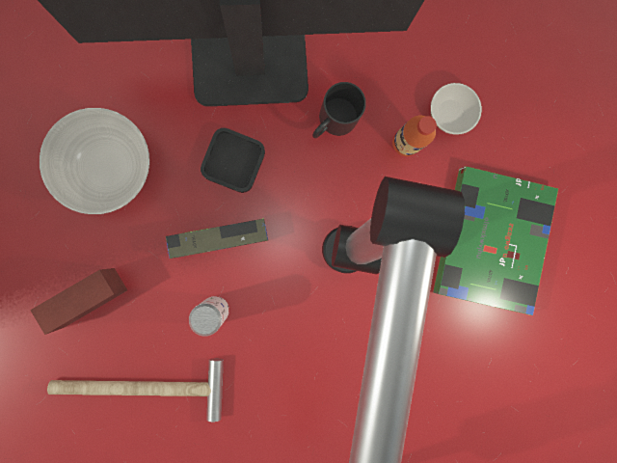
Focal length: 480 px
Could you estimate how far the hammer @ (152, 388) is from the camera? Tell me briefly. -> Close to 88.6cm.
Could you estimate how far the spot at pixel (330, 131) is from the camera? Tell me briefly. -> Close to 93.6cm.
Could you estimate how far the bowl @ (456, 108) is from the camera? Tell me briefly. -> Close to 96.4cm.
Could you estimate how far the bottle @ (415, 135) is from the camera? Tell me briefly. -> Close to 84.7cm.
